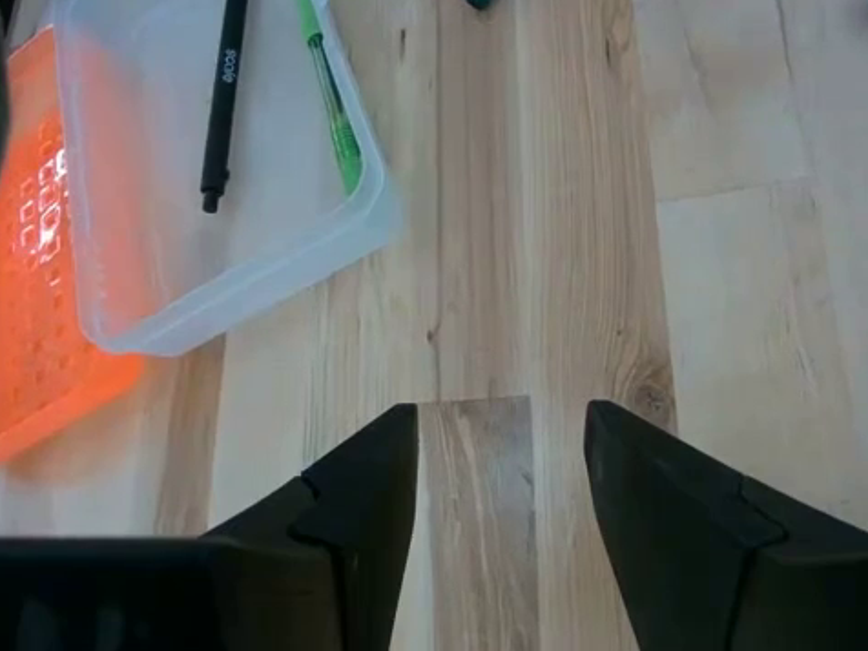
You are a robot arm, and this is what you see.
Operator: need to line up on the black pen near (221, 104), how much each way
Answer in millimetres. Just the number. Count right and down as positive.
Robot: (-116, -60)
Operator: What's the along-axis gap between the gripper tips and the black pen near (221, 104) (millimetres)? Just the number.
Robot: 192
